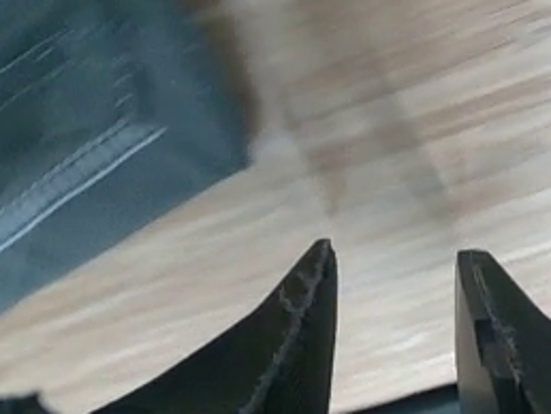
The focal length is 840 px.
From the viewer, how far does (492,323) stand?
0.107 meters

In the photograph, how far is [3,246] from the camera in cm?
17.0

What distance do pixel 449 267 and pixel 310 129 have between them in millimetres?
40

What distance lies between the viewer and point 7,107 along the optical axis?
0.149 m

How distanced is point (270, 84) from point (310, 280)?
0.109 ft

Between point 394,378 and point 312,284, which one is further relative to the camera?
point 394,378

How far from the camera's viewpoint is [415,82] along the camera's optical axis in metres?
0.136

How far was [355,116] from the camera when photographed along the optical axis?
142 mm

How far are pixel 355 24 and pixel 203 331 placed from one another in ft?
0.252

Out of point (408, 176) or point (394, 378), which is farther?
point (394, 378)

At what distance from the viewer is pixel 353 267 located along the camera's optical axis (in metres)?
0.163

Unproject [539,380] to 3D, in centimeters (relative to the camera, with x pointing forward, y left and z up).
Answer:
(8.7, -2.8, -1.9)

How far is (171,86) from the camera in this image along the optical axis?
14.0 cm

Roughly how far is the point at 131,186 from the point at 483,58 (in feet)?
0.217

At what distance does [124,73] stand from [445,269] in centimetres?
6.9

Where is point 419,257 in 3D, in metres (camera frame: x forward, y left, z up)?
(0.160, -0.028, -0.010)

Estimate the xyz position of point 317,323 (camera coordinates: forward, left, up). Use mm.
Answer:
(122, -6, -17)

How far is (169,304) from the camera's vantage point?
175 millimetres

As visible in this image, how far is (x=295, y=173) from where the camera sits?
0.151 metres

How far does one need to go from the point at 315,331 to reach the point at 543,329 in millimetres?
32
